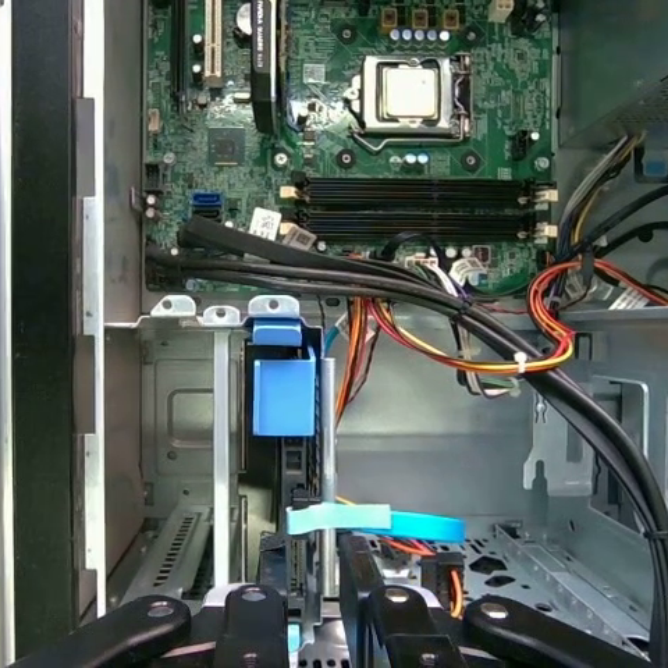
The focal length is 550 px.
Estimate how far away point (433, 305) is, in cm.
27.0
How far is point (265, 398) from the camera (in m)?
0.188
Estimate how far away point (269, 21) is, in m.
0.258
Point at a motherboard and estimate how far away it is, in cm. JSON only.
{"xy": [327, 125], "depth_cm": 32.7}
